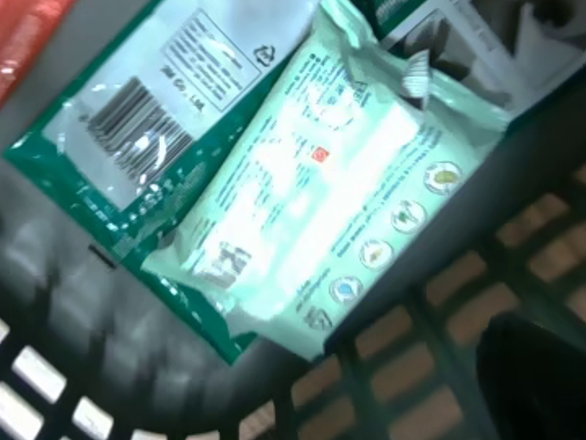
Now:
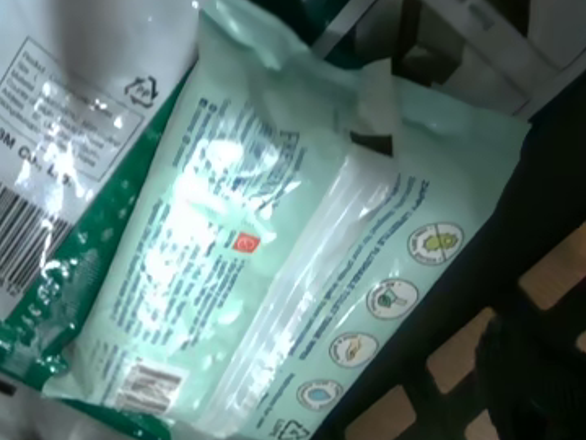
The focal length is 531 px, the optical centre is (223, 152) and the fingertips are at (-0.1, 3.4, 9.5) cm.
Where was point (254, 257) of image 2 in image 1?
[323, 166]
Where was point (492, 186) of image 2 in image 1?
[482, 146]
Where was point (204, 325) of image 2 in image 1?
[279, 214]
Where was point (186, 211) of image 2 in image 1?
[286, 125]
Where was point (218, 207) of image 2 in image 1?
[308, 126]
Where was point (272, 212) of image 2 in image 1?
[341, 135]
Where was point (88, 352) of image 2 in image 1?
[190, 229]
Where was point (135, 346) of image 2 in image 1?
[228, 224]
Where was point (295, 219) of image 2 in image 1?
[355, 142]
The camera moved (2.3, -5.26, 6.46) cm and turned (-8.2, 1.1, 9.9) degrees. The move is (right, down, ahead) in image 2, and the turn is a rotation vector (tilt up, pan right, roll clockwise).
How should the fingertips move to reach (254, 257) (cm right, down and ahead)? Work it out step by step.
Match in image 1: (323, 166)
Lens distortion: small
Without the rotation = (323, 166) rotated by (8.2, -1.1, -9.9) degrees = (308, 73)
Shift in y = 73 - 257 = -184 px
Pixels from centre = 73 - 152 = -79 px
Depth = (focal length * move down - pixels from centre * move ahead) / shift = (531 * (-5.26) - (-79) * 6.46) / (-184) = (-2793.06 - (-510.34)) / (-184) = -2282.72 / (-184) = 12.4 cm
Right of the camera = (x - centre x) * depth / focal length = (254 - 223) * 12.4 / 531 = 0.7 cm
Down from the camera = (y - centre y) * depth / focal length = (257 - 152) * 12.4 / 531 = 2.5 cm
From the fingertips = (right, down, depth) - fingertips = (0.7, 2.5, 12.4) - (-0.1, 3.4, 9.5) = (0.8, -0.9, 2.9) cm
Would closing now pinch that exact spot? no
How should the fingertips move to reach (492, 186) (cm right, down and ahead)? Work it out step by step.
Match in image 1: (482, 146)
Lens distortion: small
Without the rotation = (482, 146) rotated by (8.2, -1.1, -9.9) degrees = (463, 26)
Shift in y = 26 - 186 = -160 px
Pixels from centre = 26 - 152 = -126 px
Depth = (focal length * move down - pixels from centre * move ahead) / shift = (531 * (-5.26) - (-126) * 6.46) / (-160) = (-2793.06 - (-813.96)) / (-160) = -1979.1 / (-160) = 12.4 cm
Right of the camera = (x - centre x) * depth / focal length = (492 - 223) * 12.4 / 531 = 6.3 cm
Down from the camera = (y - centre y) * depth / focal length = (186 - 152) * 12.4 / 531 = 0.8 cm
From the fingertips = (right, down, depth) - fingertips = (6.3, 0.8, 12.4) - (-0.1, 3.4, 9.5) = (6.4, -2.6, 2.9) cm
Would closing now pinch that exact spot? no
